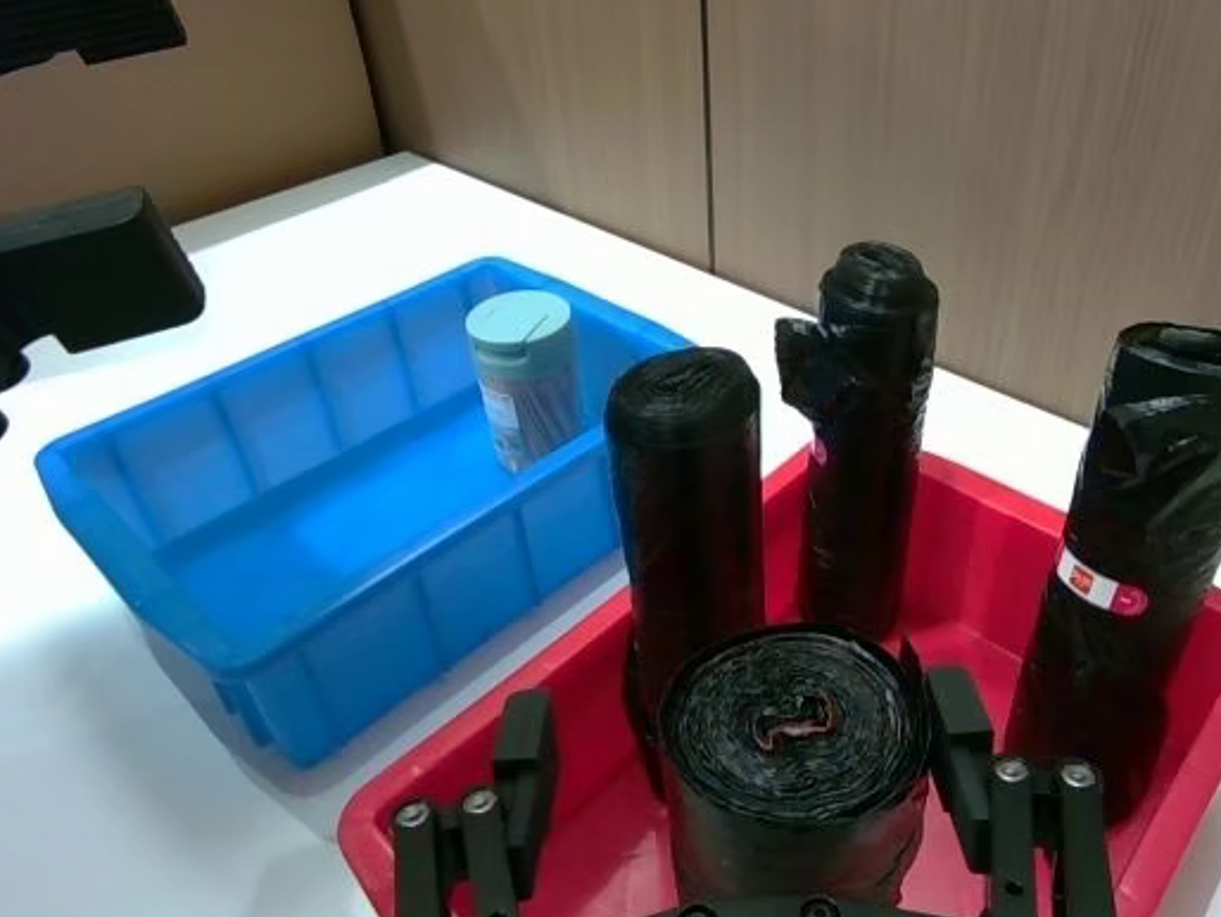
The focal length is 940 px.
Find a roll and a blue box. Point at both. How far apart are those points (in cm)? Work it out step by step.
Roll: at (794, 732), depth ~ 16.0 cm
Blue box: at (307, 514), depth ~ 45.0 cm
Gap across the image ~ 21.1 cm
Depth gap = 45.0 - 16.0 = 29.0 cm
Total distance = sqrt(gap across the image**2 + depth gap**2) = sqrt(21.1**2 + 29.0**2) = 35.9 cm
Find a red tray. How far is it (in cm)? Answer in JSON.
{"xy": [984, 542], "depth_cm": 35.6}
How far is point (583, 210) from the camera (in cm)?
71.0
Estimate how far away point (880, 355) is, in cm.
30.1
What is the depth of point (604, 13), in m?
0.601
